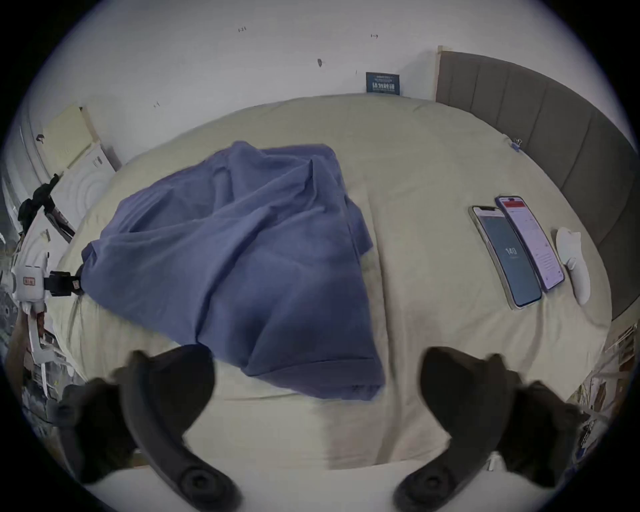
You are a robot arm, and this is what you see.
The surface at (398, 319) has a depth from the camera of 5.5 inches.
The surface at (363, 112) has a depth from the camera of 16.7 inches.
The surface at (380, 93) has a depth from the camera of 27.0 inches.
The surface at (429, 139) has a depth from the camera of 11.7 inches.
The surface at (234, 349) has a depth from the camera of 5.5 inches.
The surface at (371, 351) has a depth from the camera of 4.8 inches.
